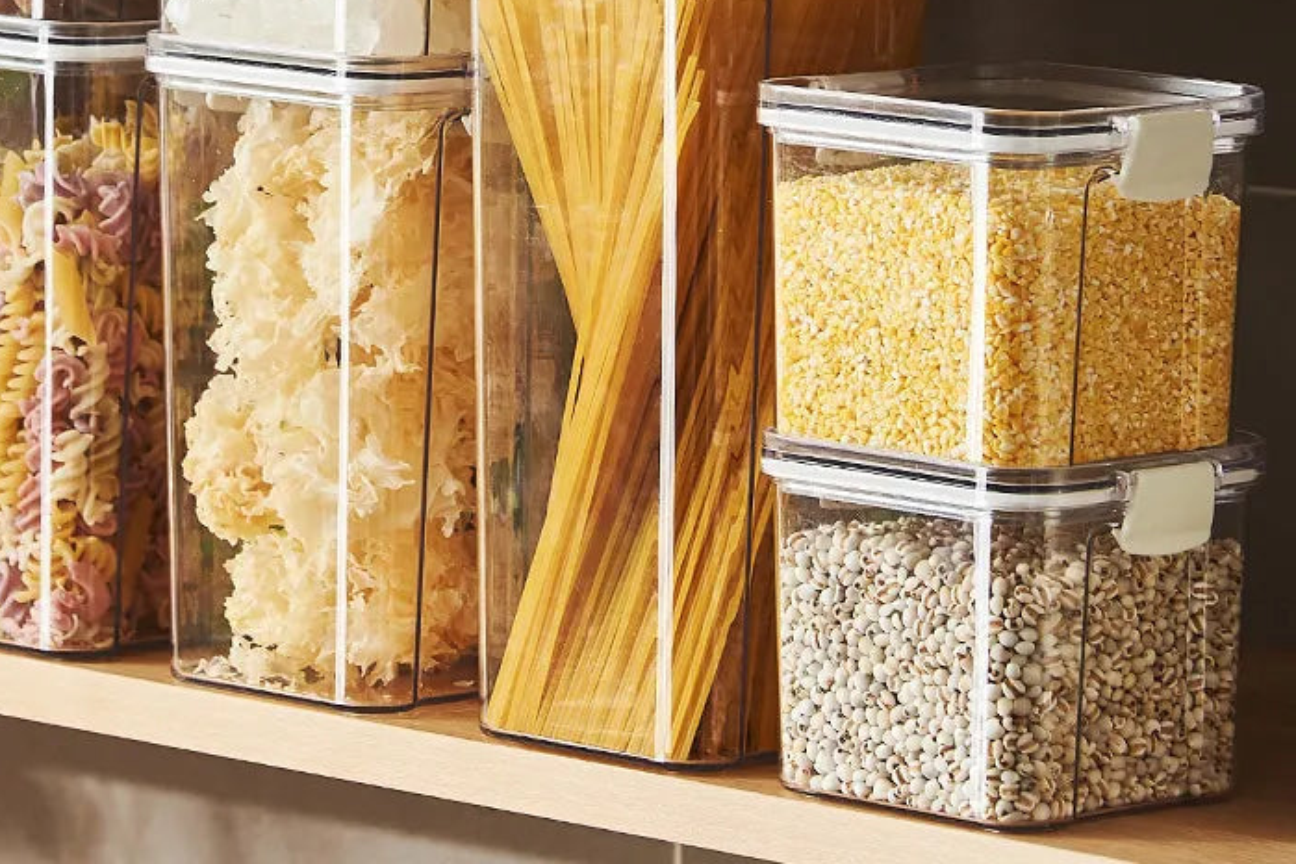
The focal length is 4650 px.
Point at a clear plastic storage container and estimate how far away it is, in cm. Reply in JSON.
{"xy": [648, 260], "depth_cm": 131.7}
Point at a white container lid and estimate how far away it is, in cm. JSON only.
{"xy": [998, 112], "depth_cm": 125.2}
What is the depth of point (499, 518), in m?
1.368
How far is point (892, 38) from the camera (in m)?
1.341
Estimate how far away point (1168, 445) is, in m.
1.280
